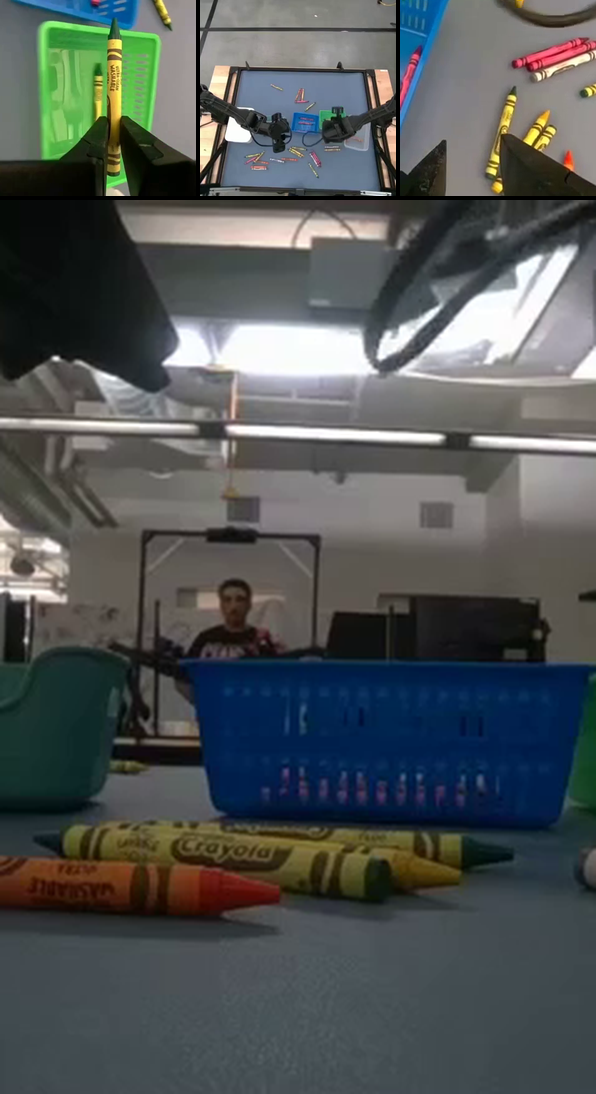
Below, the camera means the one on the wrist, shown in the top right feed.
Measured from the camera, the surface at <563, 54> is 0.309 m away.
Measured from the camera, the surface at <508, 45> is 0.305 m away.
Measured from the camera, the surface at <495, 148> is 0.255 m away.
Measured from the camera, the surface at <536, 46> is 0.314 m away.
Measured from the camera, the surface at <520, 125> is 0.276 m away.
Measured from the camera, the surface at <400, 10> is 0.262 m away.
